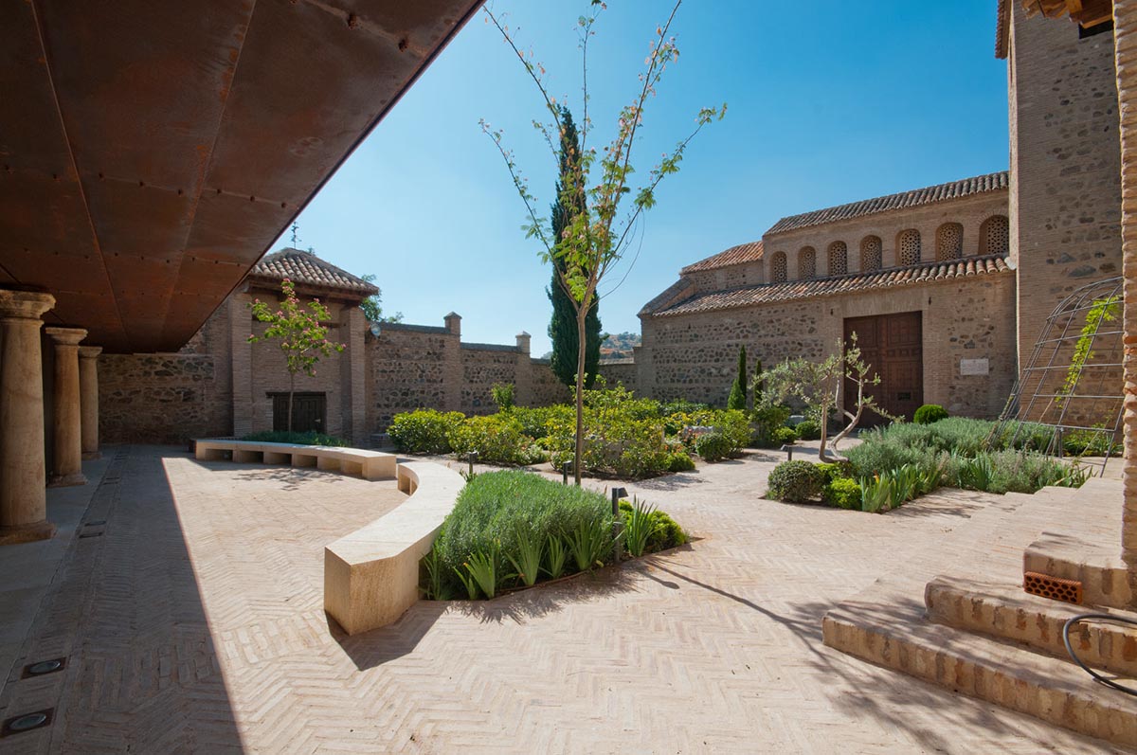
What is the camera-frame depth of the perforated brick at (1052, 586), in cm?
309.0
